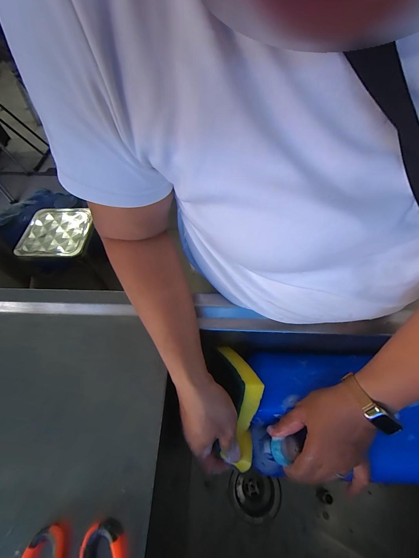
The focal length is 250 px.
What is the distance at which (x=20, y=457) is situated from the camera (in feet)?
0.910

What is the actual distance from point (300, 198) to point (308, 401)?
0.887 ft

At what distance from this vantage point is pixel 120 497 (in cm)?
26.0

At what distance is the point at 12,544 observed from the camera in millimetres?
243

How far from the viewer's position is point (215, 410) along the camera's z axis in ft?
0.916

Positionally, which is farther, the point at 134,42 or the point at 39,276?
the point at 39,276

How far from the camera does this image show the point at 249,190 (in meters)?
0.153

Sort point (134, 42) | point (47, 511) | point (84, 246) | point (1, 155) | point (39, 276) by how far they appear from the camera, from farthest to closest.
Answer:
1. point (1, 155)
2. point (39, 276)
3. point (84, 246)
4. point (47, 511)
5. point (134, 42)

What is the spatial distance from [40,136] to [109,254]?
2.680 meters

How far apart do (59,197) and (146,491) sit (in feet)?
4.344

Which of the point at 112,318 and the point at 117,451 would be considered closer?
the point at 117,451

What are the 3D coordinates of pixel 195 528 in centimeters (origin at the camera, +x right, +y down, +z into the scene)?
(-2.9, 52.1, 51.3)

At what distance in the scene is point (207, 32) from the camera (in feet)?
0.366

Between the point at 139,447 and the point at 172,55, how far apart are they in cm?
34.9

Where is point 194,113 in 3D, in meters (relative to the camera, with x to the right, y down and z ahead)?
(-0.008, -0.090, 0.133)

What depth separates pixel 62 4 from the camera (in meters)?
0.113

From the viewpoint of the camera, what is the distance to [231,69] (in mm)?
120

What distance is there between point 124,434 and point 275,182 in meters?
0.313

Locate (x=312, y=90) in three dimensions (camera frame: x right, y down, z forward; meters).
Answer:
(0.056, -0.103, 0.134)

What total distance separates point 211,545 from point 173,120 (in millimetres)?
730

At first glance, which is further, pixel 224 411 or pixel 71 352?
pixel 71 352

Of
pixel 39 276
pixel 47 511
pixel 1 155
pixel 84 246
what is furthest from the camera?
pixel 1 155

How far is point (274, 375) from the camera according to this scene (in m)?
0.364
